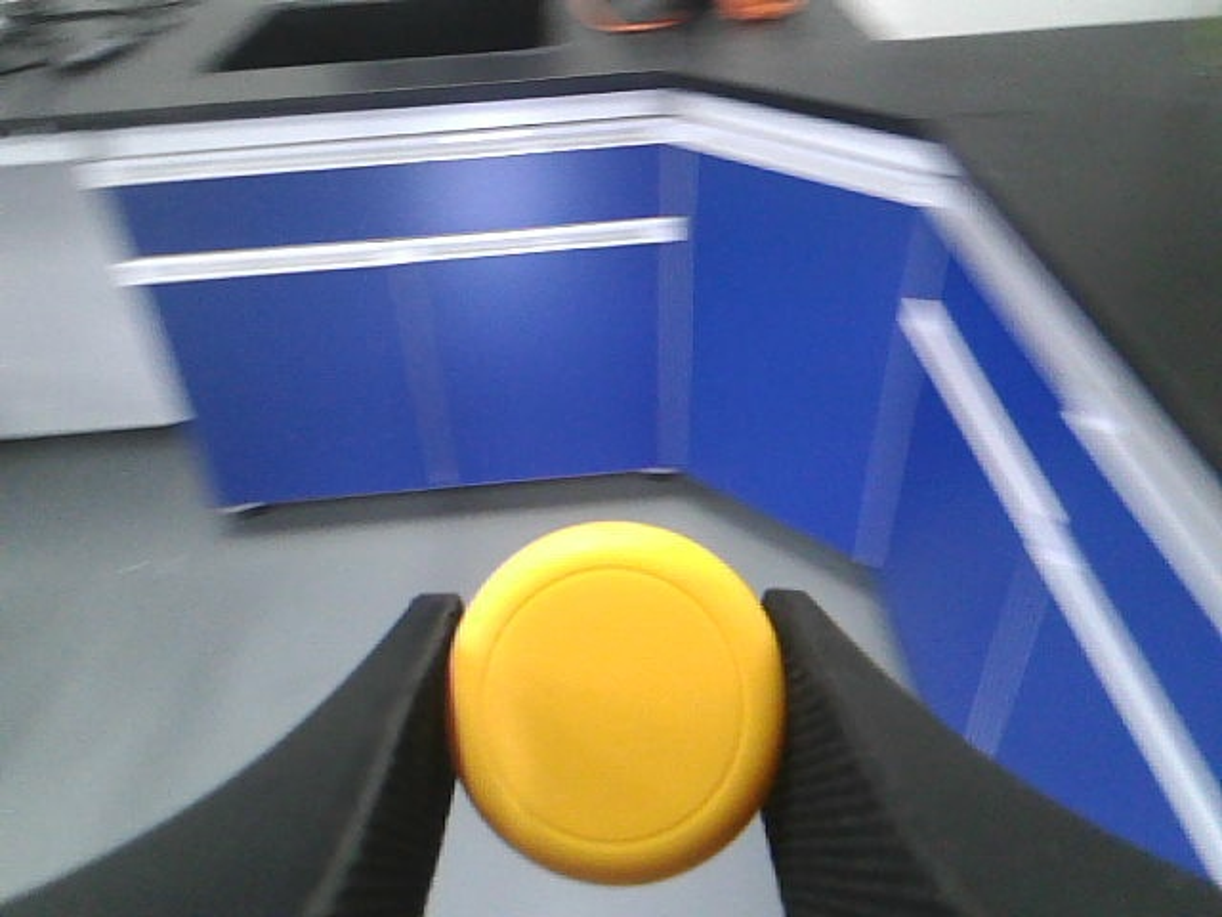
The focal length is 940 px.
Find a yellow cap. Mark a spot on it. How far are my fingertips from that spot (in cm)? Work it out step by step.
Where the fingertips would meet: at (609, 662), depth ≈ 12.0 cm
Yellow cap: at (617, 682), depth ≈ 10.0 cm
Ahead = object depth - fingertip depth = 10.0 - 12.0 = -2.0 cm
Right of the fingertips ≈ 0.1 cm
Down from the fingertips ≈ -0.3 cm
Distance = √(ahead² + right² + down²) = √((-2.0)² + 0.1² + (-0.3)²) = 2.0 cm
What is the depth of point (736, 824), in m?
0.099
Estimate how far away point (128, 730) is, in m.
1.339
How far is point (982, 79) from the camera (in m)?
1.108
